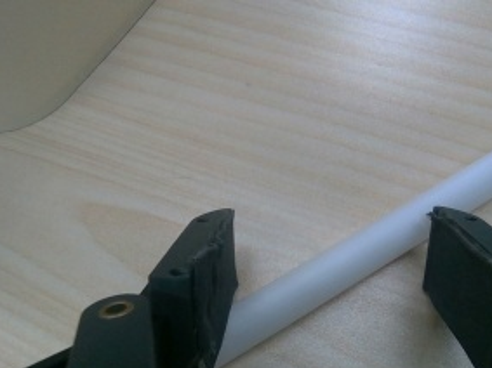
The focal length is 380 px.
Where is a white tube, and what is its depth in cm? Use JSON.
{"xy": [324, 276], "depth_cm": 10.3}
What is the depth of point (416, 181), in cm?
12.3
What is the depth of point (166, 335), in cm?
6.7
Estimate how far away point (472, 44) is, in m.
0.148
